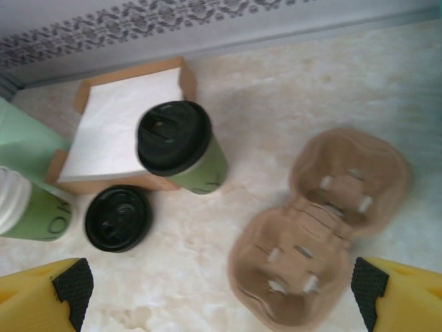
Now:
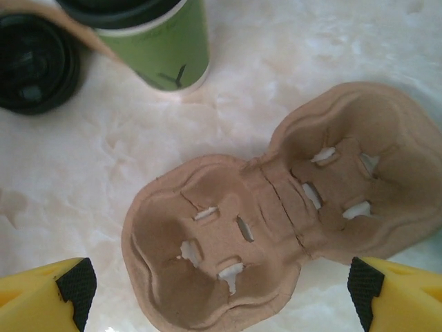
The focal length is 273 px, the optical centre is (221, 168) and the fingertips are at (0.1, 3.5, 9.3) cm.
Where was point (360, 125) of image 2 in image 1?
[335, 155]
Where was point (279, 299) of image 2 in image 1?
[346, 275]
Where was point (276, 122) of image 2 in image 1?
[286, 178]
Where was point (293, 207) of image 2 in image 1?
[323, 218]
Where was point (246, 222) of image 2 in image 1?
[302, 245]
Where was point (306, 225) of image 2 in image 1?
[337, 225]
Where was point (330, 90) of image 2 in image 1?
[306, 145]
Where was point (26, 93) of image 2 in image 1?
[123, 236]
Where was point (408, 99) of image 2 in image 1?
[350, 130]
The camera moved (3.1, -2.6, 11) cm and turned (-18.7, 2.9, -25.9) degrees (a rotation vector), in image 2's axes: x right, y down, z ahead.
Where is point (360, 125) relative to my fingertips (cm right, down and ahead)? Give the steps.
Same point in image 1: (335, 155)
Lens distortion: small
Corrected for the turn = (335, 155) rotated by (18.7, -2.9, 25.9) degrees = (338, 116)
Shift in x = 338 - 360 = -22 px
Pixels from centre = 338 - 221 = 117 px
Depth = (focal length × move right - pixels from centre × move ahead) / shift = (273 × 3.1 - 117 × 11) / (-22) = (846.3 - 1287) / (-22) = -440.7 / (-22) = 20.0 cm
Right of the camera = (x - centre x) × depth / focal length = (360 - 221) × 20.0 / 273 = 10.2 cm
Down from the camera = (y - centre y) × depth / focal length = (125 - 168) × 20.0 / 273 = -3.2 cm
From the fingertips = (right, down, depth) - fingertips = (10.2, -3.2, 20.0) - (0.1, 3.5, 9.3) = (10.1, -6.7, 10.7) cm
Between the fingers? no
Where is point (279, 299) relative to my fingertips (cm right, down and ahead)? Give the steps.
Same point in image 1: (346, 275)
Lens distortion: small
Corrected for the turn = (346, 275) rotated by (18.7, -2.9, 25.9) degrees = (286, 218)
Shift in y = 218 - 299 = -81 px
Pixels from centre = 218 - 168 = 50 px
Depth = (focal length × move down - pixels from centre × move ahead) / shift = (273 × (-2.6) - 50 × 11) / (-81) = (-709.8 - 550) / (-81) = -1259.8 / (-81) = 15.6 cm
Right of the camera = (x - centre x) × depth / focal length = (279 - 221) × 15.6 / 273 = 3.3 cm
Down from the camera = (y - centre y) × depth / focal length = (299 - 168) × 15.6 / 273 = 7.5 cm
From the fingertips = (right, down, depth) - fingertips = (3.3, 7.5, 15.6) - (0.1, 3.5, 9.3) = (3.2, 4.0, 6.3) cm
Between the fingers? no
